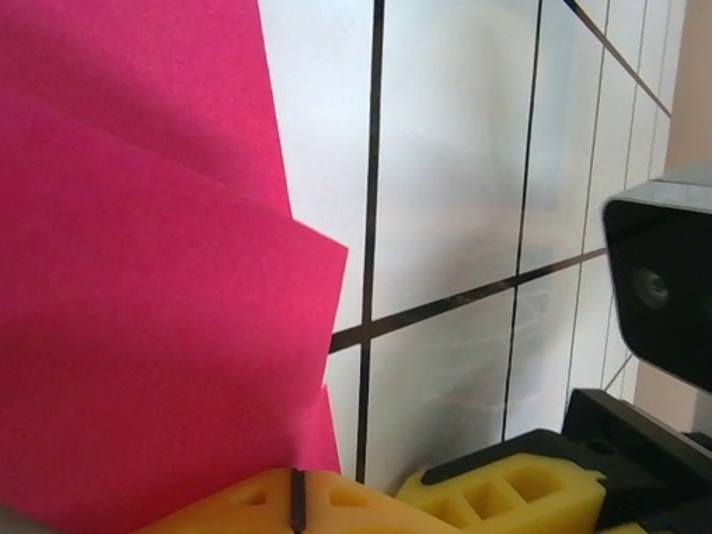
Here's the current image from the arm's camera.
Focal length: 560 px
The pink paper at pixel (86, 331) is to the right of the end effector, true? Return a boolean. False
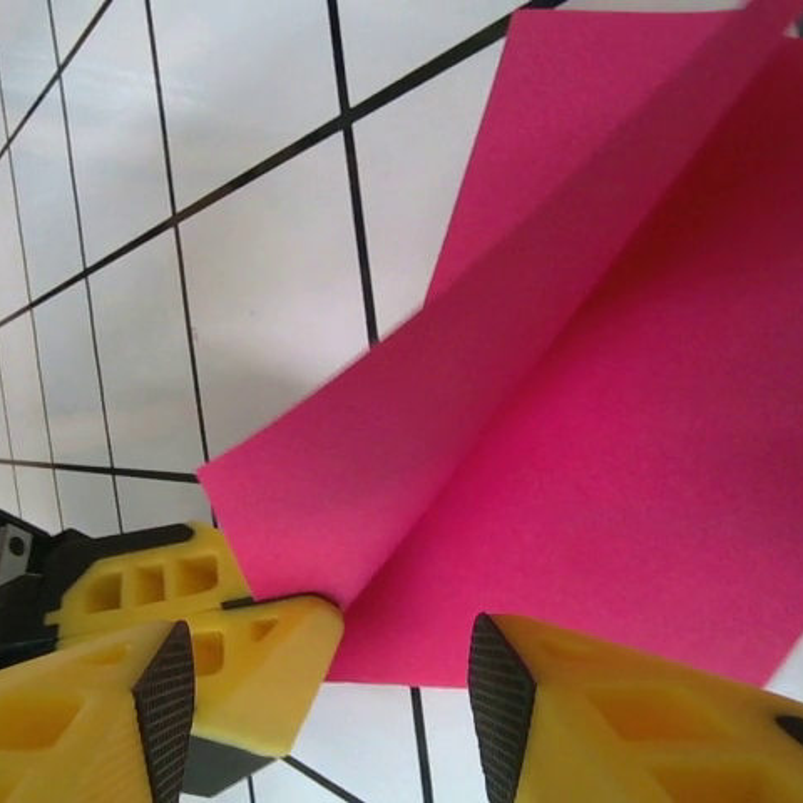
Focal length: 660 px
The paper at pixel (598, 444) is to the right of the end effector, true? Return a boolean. True
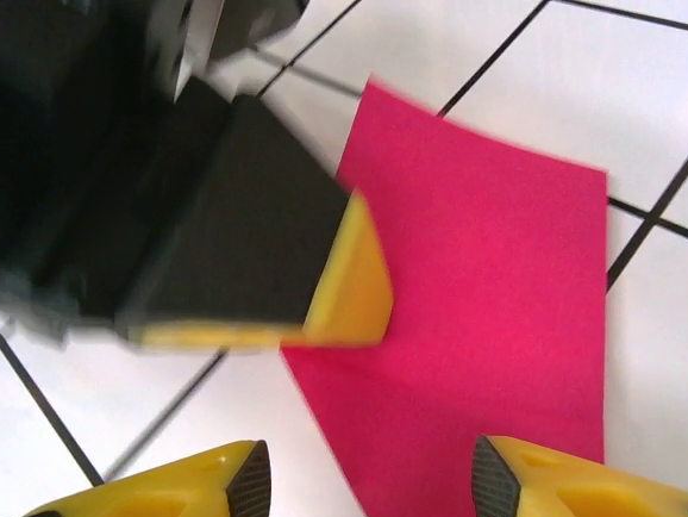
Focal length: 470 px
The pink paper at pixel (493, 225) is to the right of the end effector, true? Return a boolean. True
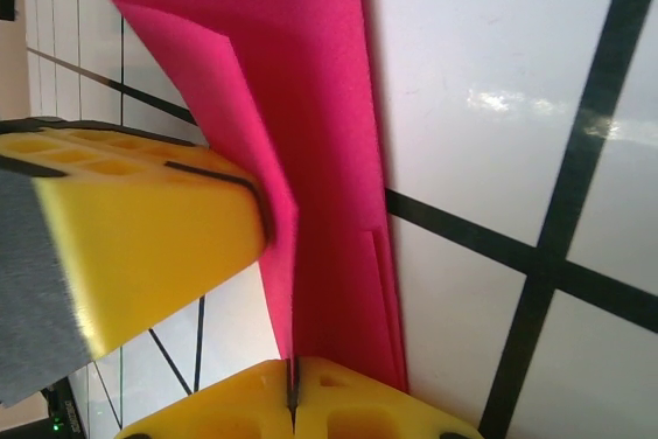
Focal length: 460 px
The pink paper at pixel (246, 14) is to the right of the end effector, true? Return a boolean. False
